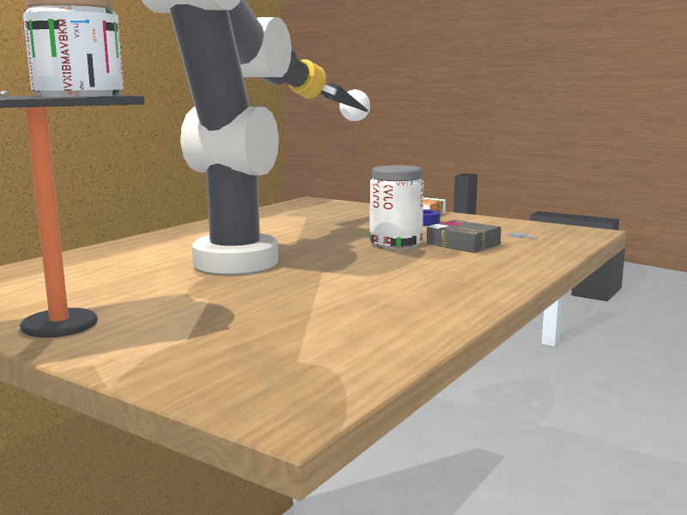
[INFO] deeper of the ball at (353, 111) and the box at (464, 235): The ball
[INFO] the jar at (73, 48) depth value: 0.661 m
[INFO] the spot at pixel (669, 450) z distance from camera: 2.041 m
